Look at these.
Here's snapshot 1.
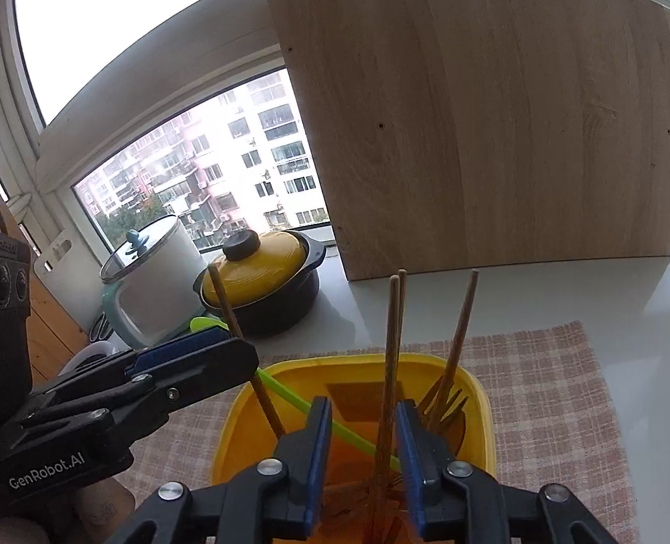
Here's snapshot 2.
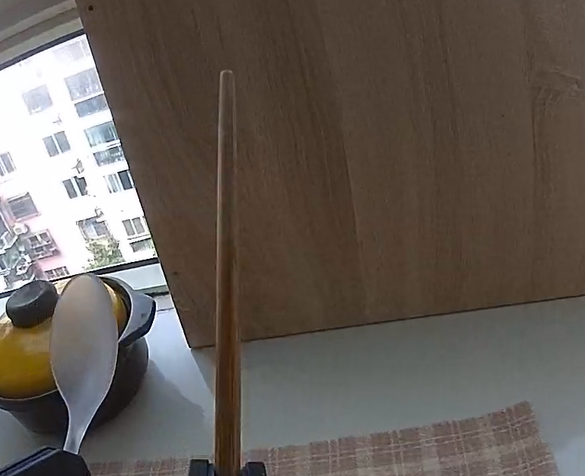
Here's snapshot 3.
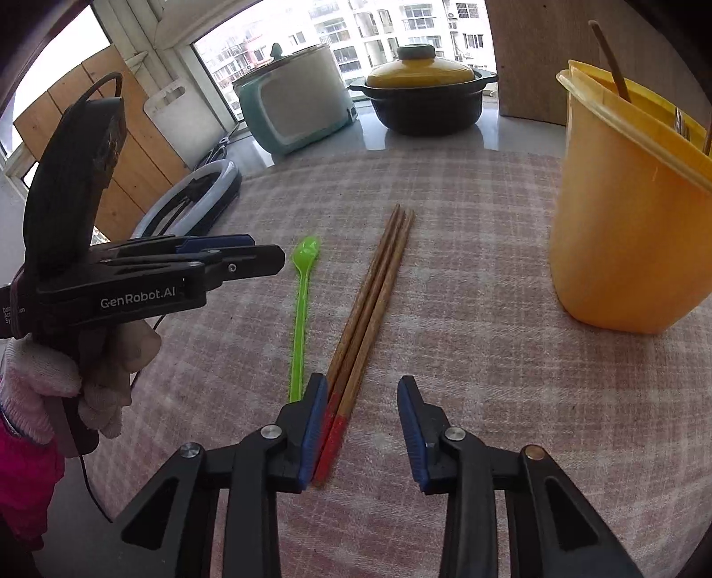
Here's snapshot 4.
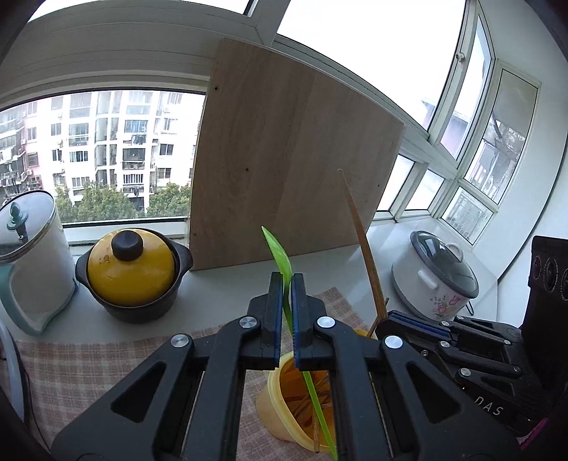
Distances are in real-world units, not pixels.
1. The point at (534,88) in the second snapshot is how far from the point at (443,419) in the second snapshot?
About 28.5 cm
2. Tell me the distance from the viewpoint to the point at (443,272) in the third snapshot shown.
About 19.0 cm
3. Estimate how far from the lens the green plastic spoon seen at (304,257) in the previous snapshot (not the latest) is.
About 22.4 cm
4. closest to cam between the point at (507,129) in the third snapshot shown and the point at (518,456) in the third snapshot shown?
The point at (518,456) in the third snapshot shown
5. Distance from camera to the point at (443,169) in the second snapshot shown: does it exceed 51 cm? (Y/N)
N
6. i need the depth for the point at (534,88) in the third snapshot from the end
About 34.9 cm
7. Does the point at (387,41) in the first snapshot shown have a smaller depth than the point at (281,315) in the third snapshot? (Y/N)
N
